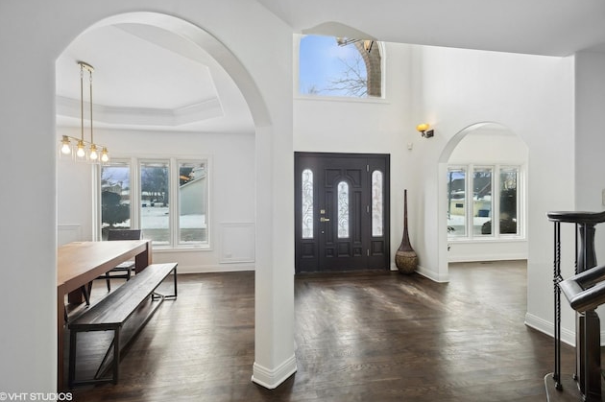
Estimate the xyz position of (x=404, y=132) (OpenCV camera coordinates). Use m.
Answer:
(1.83, -1.22, 5.58)

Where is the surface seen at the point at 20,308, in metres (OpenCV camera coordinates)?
(-1.05, 0.40, 1.15)

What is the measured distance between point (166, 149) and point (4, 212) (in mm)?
4605

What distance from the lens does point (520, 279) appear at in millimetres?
4809

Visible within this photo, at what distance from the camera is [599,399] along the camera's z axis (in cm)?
140

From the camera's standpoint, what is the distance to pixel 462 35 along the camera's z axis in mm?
2420

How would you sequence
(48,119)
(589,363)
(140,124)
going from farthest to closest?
1. (140,124)
2. (589,363)
3. (48,119)

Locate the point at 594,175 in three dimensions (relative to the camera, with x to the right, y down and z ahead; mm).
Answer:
(2552, -226, 2731)

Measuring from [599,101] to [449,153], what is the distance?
1970 millimetres

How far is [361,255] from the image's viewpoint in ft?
18.1

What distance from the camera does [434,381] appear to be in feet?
7.20

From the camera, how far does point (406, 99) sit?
558 centimetres

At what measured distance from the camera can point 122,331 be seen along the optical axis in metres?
2.99

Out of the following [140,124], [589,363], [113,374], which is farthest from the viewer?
[140,124]

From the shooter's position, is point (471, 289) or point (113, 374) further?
point (471, 289)

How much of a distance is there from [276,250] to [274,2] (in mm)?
1620

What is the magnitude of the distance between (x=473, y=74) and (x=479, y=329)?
9.91 ft

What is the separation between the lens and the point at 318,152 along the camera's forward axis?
17.6 ft

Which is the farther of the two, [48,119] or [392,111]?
[392,111]

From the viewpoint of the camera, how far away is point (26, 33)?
1.16 metres

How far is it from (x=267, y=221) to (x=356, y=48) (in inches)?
189

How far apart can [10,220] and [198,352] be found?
1887 millimetres

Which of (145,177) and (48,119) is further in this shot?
(145,177)
